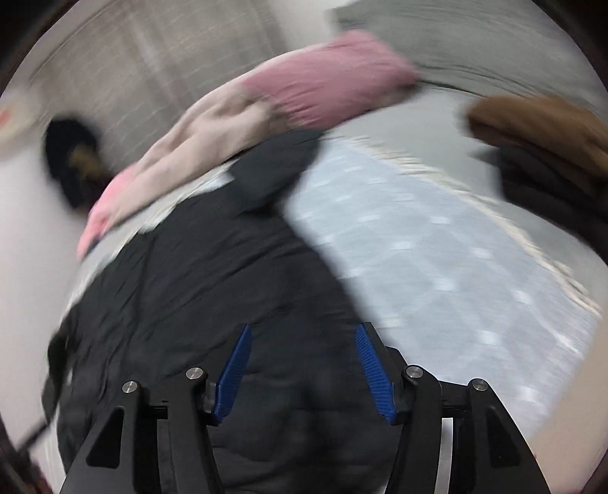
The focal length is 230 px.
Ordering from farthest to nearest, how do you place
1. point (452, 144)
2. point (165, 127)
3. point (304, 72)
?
point (165, 127) > point (304, 72) > point (452, 144)

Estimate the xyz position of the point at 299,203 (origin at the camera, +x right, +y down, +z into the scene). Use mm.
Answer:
(-9, -101, 375)

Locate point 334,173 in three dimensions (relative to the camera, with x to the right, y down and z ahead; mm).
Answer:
(55, -173, 414)

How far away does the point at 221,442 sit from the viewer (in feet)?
0.454

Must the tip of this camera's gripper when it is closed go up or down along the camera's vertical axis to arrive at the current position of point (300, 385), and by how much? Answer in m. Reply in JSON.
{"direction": "down", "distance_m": 0.061}

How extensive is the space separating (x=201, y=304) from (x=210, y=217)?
21.7 cm

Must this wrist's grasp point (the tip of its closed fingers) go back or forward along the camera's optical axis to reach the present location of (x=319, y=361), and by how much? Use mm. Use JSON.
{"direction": "forward", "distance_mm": 56}

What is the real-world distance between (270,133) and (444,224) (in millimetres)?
690

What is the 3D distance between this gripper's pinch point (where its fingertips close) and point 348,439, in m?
0.094

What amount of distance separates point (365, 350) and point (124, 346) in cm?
32.7

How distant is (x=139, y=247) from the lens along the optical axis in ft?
1.491

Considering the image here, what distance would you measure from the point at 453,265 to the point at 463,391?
0.198m

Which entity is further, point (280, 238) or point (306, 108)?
point (306, 108)

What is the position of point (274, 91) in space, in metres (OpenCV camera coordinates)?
(-0.101, -0.582, 0.620)

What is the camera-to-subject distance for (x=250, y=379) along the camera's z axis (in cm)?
18.2

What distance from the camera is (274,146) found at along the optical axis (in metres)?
0.475

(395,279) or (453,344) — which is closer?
(453,344)

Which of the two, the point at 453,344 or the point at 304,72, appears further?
the point at 304,72

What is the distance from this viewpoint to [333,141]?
523mm

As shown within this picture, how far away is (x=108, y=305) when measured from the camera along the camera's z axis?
0.334m

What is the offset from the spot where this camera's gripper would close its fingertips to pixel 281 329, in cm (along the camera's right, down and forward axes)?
(-2.3, 2.3, 8.4)

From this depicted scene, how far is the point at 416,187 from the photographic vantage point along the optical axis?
1.070 ft

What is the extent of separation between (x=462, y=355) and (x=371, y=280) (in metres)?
0.126

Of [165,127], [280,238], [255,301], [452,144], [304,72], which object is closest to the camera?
[255,301]

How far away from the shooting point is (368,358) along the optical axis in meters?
0.094

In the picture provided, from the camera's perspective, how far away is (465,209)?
0.874 feet

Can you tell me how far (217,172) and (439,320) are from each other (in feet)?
2.269
